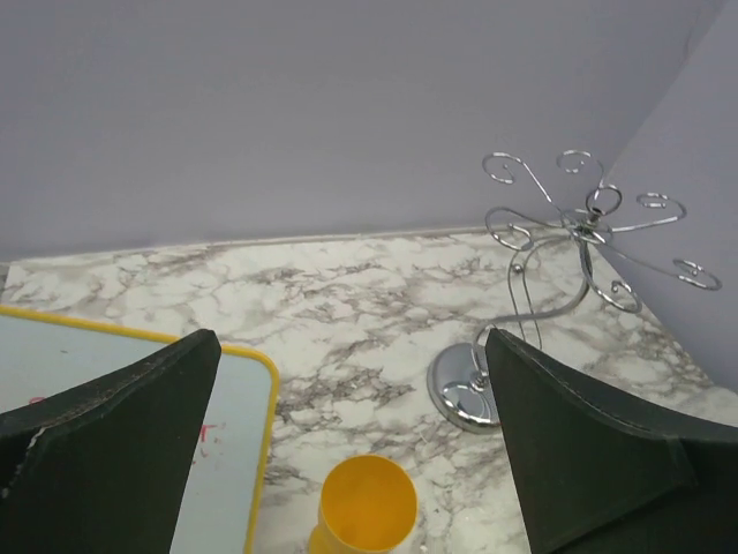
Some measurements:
3D distance between point (507, 285) and point (371, 373) (m)	0.350
point (67, 506) distance from point (53, 448) (m)	0.012
point (296, 104) distance from lens (m)	0.657
point (53, 448) vs point (69, 209) farther	point (69, 209)
larger camera distance point (67, 506) or point (19, 137)	point (19, 137)
distance point (19, 137) to point (296, 104) (m)	0.360
point (371, 373) distance from lens (m)	0.671
point (507, 285) depth from viewpoint (m)	0.866
